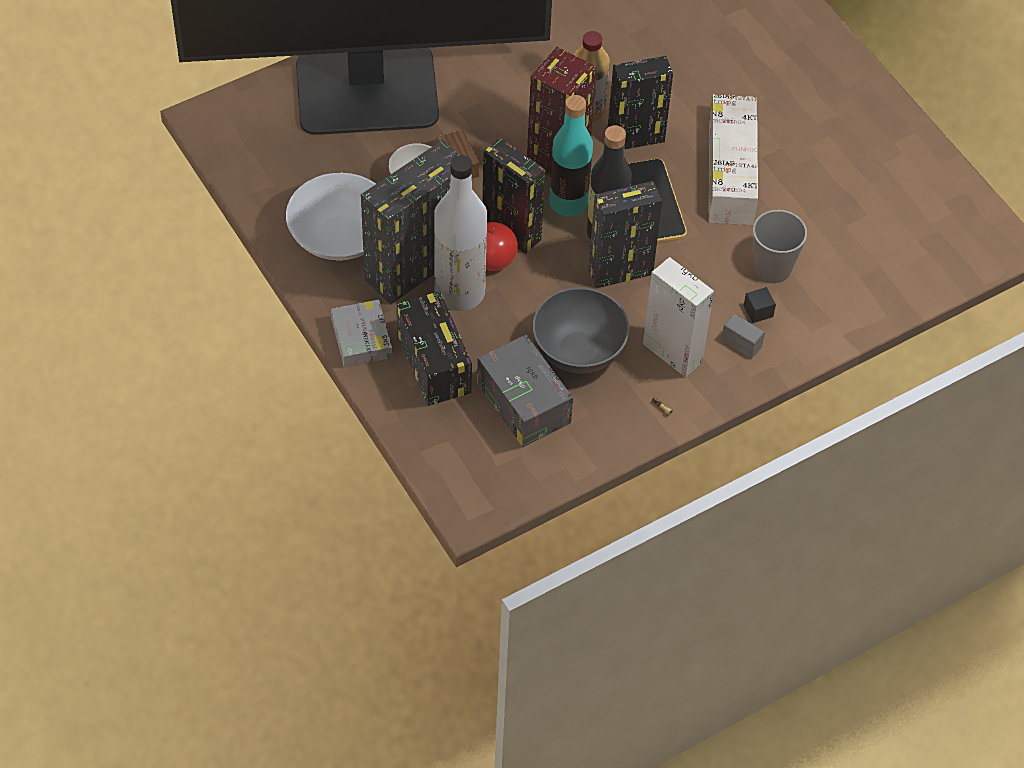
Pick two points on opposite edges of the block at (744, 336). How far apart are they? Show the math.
Actual size: about 6.4 cm
Edges: (724, 325), (761, 347)
Size in the image = sqrt((761 - 724)^2 + (347 - 325)^2) = 43 px
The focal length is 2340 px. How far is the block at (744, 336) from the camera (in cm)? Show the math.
Distance from the camera = focal length * actual size / size in the image = 2340 * 6.4 / 43 = 348.3 cm
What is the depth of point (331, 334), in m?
3.460
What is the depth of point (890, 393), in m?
4.294
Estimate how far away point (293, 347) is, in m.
4.318
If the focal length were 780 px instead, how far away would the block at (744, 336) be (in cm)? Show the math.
Distance from the camera = focal length * actual size / size in the image = 780 * 6.4 / 43 = 116.1 cm
